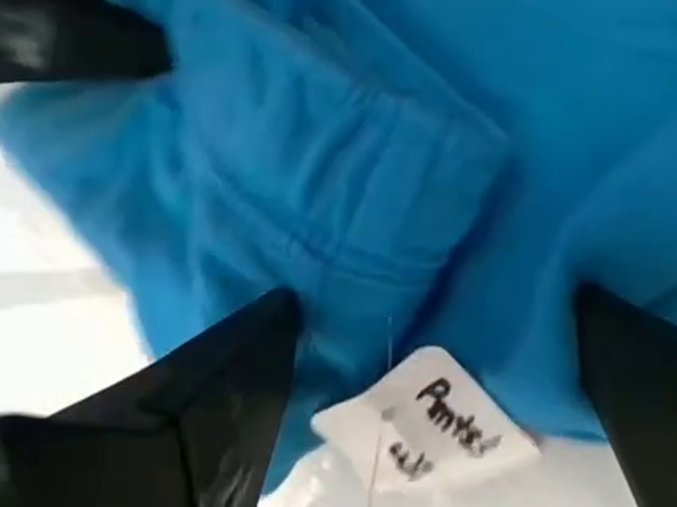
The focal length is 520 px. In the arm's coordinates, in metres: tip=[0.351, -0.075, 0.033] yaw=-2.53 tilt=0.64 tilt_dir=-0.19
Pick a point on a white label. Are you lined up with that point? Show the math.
White label: at (420, 422)
Spot straight below the gripper: (455, 306)
Gap right in the picture ≈ -0.006 m
Gap up in the picture ≈ -0.025 m
Picture right, in the arm's axes = (cos(yaw), sin(yaw)) = (cos(-2.53), sin(-2.53)) = (-0.819, -0.574)
Picture up, in the arm's axes = (-sin(yaw), cos(yaw)) = (0.574, -0.819)
Move = gap right · picture right + gap up · picture up = -0.006 · (-0.819, -0.574) + (-0.025) · (0.574, -0.819) = (-0.009, 0.024) m
Target = tip + move = (0.351, -0.075) + (-0.009, 0.024) = (0.342, -0.051) m
Distance to move = √((-0.009)² + 0.024²) = 0.026 m
Lined up (within 0.02 m)? 0.026 ≥ 0.02, so no
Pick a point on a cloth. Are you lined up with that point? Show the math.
Cloth: at (511, 125)
Spot straight below the gripper: (455, 306)
Gap right in the picture ≈ 0.014 m
Gap up in the picture ≈ 0.043 m
Picture right, in the arm's axes = (cos(yaw), sin(yaw)) = (cos(-2.53), sin(-2.53)) = (-0.819, -0.574)
Picture up, in the arm's axes = (-sin(yaw), cos(yaw)) = (0.574, -0.819)
Move = gap right · picture right + gap up · picture up = 0.014 · (-0.819, -0.574) + 0.043 · (0.574, -0.819) = (0.013, -0.043) m
Target = tip + move = (0.351, -0.075) + (0.013, -0.043) = (0.364, -0.118) m
Distance to move = √(0.013² + (-0.043)²) = 0.045 m
Lined up (within 0.02 m)? 0.045 ≥ 0.02, so no
